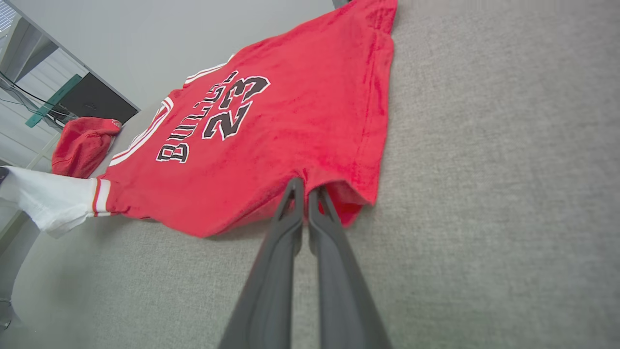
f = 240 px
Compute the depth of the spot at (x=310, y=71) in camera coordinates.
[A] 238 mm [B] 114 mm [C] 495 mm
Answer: [A]
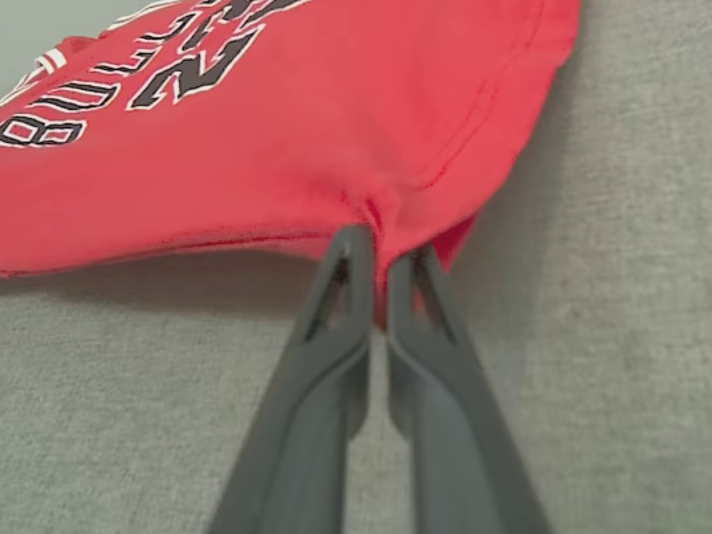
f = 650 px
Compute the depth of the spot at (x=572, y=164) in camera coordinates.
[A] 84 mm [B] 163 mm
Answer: [B]
